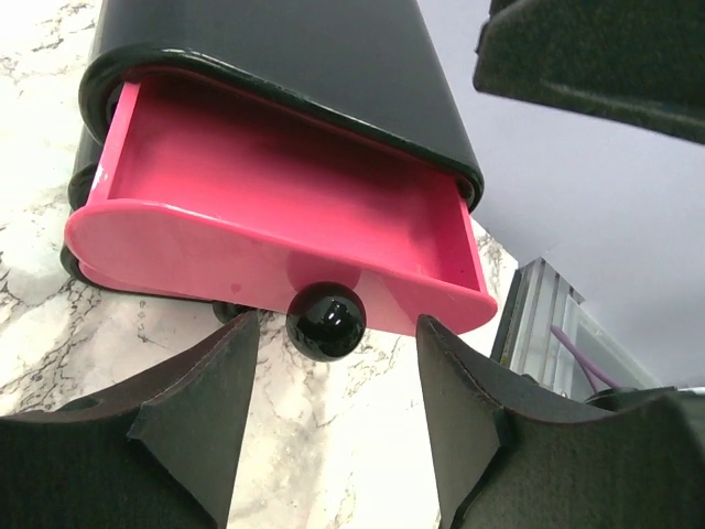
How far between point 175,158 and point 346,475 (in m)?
0.24

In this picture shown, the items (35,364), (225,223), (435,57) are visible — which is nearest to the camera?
(225,223)

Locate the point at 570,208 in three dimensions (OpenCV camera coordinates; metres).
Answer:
(0.271, -0.077, 0.545)

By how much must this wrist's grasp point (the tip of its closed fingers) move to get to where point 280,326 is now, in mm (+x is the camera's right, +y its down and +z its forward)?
(-51, 25, 182)

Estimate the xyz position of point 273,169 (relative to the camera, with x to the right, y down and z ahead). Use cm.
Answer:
(-4.1, -5.0, 21.3)

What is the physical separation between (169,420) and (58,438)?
0.03m

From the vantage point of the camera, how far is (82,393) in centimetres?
23.9

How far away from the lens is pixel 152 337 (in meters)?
0.28

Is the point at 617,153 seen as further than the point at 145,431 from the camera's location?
Yes

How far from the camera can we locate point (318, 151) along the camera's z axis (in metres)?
0.24

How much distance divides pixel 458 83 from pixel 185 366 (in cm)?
51.0

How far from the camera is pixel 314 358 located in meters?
0.16

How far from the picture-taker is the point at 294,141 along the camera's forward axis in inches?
9.08

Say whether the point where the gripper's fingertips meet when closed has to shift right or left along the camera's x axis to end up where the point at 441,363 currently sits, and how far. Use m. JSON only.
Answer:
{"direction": "right", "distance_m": 0.027}

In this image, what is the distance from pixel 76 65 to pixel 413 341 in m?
0.37

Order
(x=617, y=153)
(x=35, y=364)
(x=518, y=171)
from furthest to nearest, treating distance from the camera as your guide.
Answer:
(x=518, y=171), (x=617, y=153), (x=35, y=364)

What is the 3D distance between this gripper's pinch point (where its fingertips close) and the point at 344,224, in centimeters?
8.7

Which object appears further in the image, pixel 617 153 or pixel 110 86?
pixel 617 153

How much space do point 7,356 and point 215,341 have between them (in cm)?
18.9

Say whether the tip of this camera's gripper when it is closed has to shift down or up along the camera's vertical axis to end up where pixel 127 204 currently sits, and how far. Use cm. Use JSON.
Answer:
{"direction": "up", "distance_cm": 3.8}

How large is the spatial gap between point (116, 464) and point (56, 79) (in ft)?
1.22

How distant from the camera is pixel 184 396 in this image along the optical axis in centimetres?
8.6

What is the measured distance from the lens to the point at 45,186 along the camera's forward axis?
0.930ft

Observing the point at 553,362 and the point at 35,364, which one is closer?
the point at 35,364

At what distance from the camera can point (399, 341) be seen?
39.2 cm

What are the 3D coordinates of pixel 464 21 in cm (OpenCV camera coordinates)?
(12.0, -27.5, 47.4)

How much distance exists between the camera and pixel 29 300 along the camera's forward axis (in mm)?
247
